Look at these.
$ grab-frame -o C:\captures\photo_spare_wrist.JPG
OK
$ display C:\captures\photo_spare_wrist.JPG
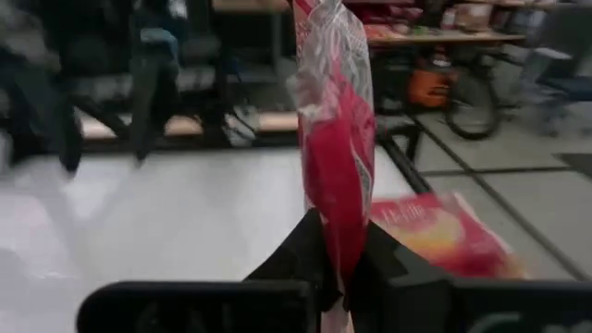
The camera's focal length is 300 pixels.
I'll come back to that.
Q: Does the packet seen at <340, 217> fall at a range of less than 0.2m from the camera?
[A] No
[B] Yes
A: [B]
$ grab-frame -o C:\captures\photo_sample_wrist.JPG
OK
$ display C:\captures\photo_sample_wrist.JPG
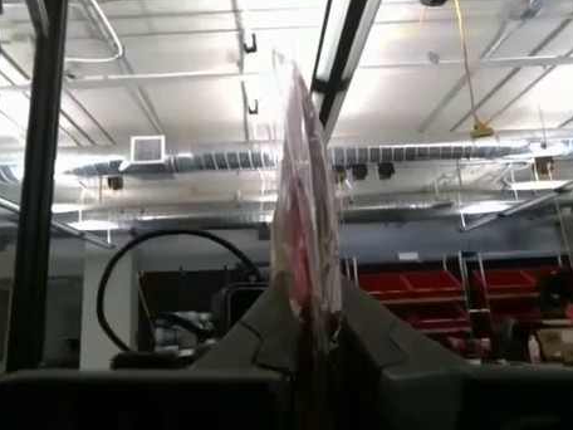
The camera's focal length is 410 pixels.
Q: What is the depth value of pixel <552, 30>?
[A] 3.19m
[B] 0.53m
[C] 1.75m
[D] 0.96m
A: [A]
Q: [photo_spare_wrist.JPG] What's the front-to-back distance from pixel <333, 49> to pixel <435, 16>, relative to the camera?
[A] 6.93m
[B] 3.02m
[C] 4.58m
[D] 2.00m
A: [B]
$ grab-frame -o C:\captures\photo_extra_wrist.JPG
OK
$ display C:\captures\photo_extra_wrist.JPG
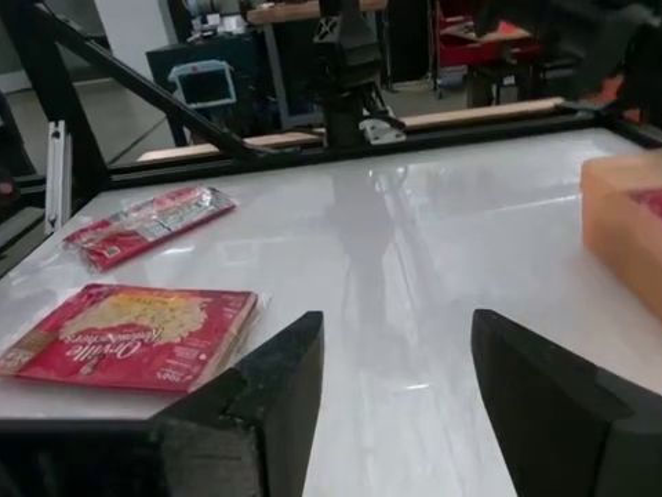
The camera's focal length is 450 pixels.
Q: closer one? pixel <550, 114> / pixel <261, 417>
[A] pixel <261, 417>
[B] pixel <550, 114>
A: [A]
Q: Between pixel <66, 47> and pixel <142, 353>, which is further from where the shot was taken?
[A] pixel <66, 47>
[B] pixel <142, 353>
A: [A]
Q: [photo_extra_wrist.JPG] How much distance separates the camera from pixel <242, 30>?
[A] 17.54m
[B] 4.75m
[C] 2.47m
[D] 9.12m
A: [C]
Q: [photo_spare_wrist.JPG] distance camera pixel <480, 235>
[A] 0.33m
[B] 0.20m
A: [A]
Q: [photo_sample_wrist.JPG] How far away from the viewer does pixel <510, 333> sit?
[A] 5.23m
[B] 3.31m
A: [B]
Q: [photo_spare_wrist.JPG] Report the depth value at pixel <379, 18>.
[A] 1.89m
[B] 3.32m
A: [B]
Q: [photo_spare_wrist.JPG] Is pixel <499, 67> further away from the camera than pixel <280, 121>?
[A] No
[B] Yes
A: [B]
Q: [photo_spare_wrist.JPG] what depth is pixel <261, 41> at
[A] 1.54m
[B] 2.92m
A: [B]
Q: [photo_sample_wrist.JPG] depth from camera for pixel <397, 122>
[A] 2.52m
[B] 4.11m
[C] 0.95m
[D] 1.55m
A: [B]
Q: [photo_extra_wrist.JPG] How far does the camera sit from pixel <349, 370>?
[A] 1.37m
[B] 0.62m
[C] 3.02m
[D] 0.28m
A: [D]
